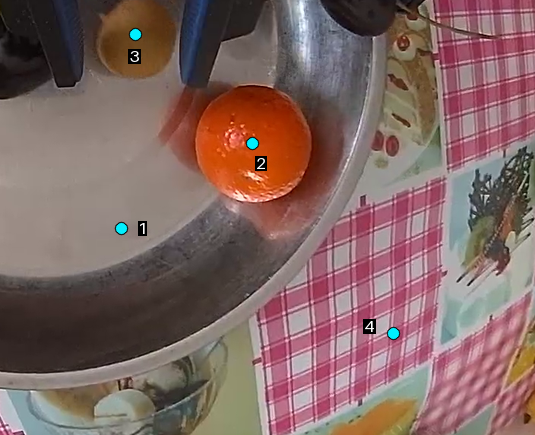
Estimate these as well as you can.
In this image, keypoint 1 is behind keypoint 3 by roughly 0.03 metres.
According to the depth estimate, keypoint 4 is 0.27 metres from the camera.
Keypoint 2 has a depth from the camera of 0.15 metres.
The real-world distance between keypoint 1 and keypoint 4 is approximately 0.18 metres.
